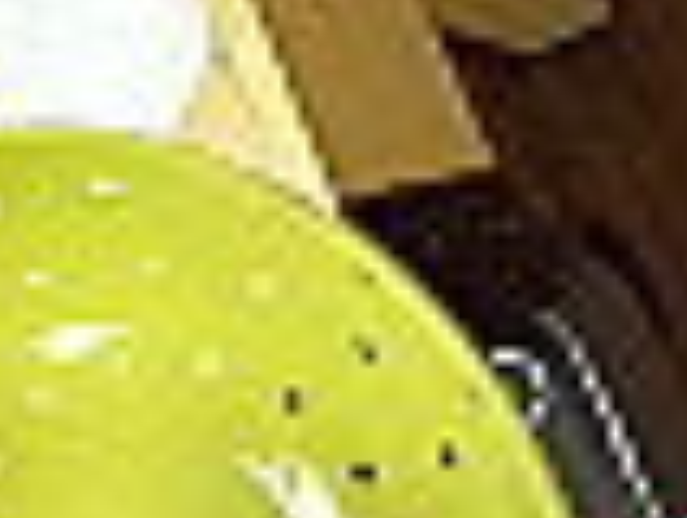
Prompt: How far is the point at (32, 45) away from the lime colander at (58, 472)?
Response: roughly 20.0 cm

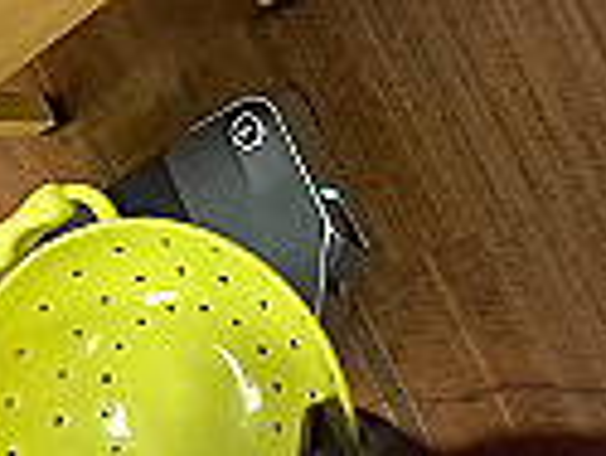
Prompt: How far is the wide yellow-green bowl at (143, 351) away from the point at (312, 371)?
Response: roughly 6.3 cm

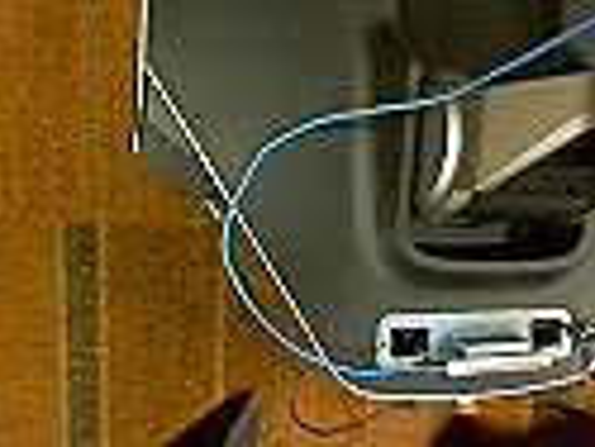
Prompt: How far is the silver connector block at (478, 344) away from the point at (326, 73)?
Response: roughly 28.7 cm

